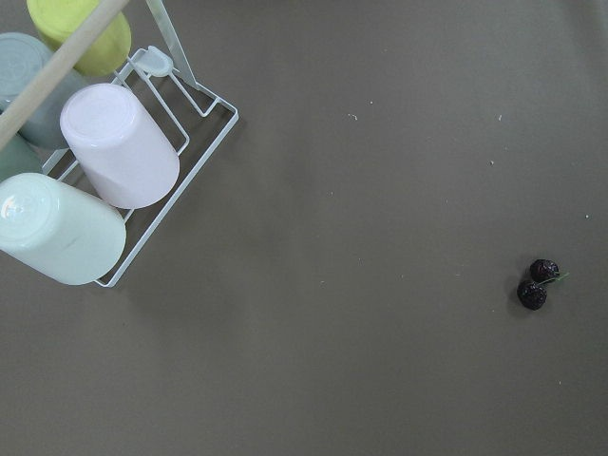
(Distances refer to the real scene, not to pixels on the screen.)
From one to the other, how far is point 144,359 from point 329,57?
0.380 meters

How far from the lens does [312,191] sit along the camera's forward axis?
18.65 inches

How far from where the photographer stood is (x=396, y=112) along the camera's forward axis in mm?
494

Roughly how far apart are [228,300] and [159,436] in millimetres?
143

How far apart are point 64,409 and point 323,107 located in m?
0.405

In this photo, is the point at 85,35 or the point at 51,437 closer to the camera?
the point at 85,35

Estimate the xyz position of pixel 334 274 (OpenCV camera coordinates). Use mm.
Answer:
(32, 45, 459)

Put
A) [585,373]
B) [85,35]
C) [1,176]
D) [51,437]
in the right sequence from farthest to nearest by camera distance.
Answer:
[585,373] > [51,437] > [1,176] > [85,35]

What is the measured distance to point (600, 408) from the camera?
0.445 metres

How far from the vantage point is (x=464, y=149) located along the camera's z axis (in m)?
0.490

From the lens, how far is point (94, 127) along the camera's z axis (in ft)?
1.020

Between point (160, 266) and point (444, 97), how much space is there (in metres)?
0.362

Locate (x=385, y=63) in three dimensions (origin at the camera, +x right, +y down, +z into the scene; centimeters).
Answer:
(9.2, -19.1, 50.5)

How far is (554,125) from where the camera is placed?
1.638 ft

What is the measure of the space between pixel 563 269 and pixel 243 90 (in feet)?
1.301

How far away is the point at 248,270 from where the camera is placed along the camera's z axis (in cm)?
45.6

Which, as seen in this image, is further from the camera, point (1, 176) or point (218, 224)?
point (218, 224)

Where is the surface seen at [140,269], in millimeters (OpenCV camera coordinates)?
(-168, 40, 451)

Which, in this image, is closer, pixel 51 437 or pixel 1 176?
pixel 1 176

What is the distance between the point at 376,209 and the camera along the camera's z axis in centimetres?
47.3

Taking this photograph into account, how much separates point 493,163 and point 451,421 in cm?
27.5

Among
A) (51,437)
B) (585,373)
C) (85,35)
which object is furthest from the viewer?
(585,373)

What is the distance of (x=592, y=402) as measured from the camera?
44.6 cm
